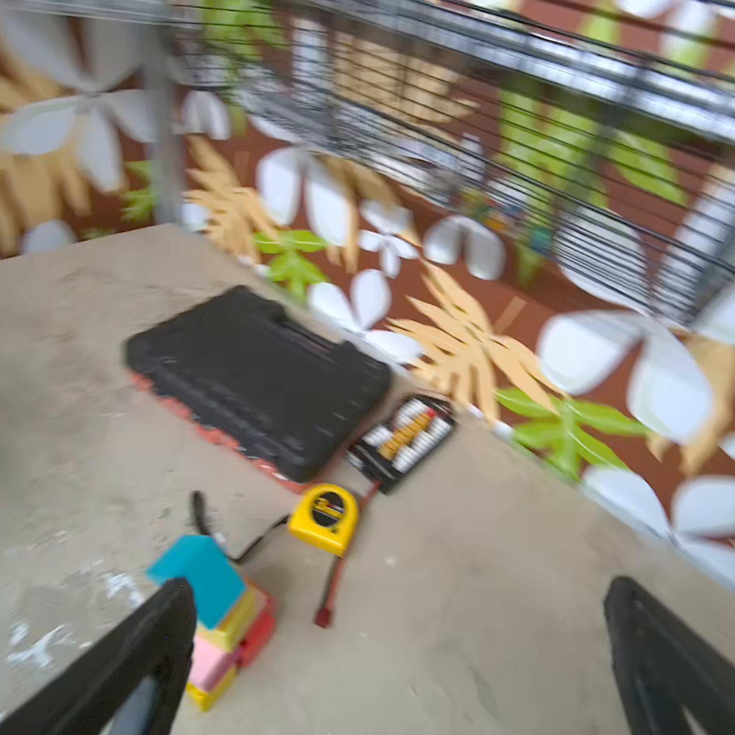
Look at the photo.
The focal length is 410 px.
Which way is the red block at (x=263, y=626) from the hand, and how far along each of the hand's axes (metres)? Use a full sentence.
The red block at (x=263, y=626) is 0.100 metres to the left, 0.216 metres down and 0.134 metres forward.

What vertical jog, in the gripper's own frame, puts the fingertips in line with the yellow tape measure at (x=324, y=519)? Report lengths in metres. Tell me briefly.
It's 0.211 metres down.

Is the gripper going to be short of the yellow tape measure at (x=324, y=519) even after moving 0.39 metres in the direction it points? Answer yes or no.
no

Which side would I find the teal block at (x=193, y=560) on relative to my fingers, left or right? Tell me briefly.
Easy: left.

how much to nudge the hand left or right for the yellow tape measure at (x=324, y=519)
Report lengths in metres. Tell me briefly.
0.067 metres to the left, approximately.

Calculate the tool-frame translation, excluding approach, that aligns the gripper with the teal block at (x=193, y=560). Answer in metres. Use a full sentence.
It's 0.123 metres to the left and 0.126 metres down in the gripper's frame.

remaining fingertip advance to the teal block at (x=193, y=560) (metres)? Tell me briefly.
0.115 metres from the fingertips.

